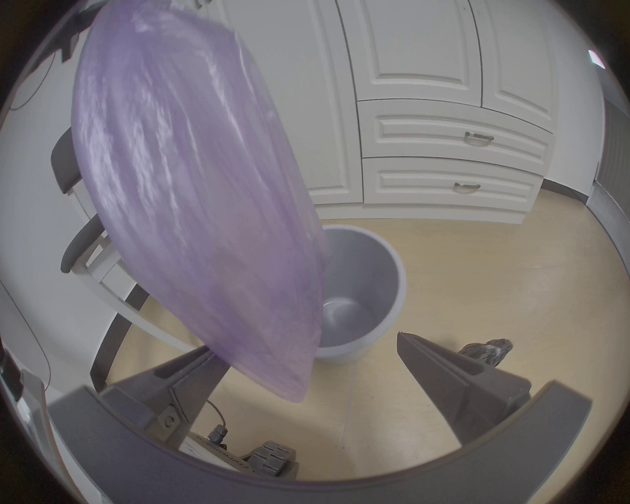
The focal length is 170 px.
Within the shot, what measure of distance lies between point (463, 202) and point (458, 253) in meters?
0.21

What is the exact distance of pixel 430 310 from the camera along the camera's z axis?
38.3 cm

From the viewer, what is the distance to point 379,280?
0.987 feet

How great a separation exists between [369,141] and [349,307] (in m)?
0.51

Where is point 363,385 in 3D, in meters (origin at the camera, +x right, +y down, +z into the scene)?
(0.105, 0.288, 0.304)

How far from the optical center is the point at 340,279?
1.318 feet

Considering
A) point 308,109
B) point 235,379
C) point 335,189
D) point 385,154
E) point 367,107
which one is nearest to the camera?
point 235,379

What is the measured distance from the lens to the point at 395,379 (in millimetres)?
296

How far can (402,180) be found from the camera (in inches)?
21.11

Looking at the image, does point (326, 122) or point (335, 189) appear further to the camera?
point (335, 189)

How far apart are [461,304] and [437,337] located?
126 mm

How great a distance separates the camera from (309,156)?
55.5 centimetres

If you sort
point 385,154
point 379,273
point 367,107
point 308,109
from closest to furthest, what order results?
point 379,273
point 367,107
point 308,109
point 385,154

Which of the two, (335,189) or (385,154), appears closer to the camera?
(385,154)

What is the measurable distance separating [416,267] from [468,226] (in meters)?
0.36

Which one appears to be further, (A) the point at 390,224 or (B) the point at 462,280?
(A) the point at 390,224

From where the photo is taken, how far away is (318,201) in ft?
2.25

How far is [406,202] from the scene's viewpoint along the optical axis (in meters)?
0.59

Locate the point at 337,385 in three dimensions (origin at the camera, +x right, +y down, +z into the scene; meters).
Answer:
(0.050, 0.291, 0.316)

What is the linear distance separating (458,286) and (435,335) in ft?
0.58

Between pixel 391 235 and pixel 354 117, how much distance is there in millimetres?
426

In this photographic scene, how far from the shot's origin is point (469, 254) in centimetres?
46.4

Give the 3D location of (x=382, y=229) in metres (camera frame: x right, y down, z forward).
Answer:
(0.264, -0.092, 0.638)
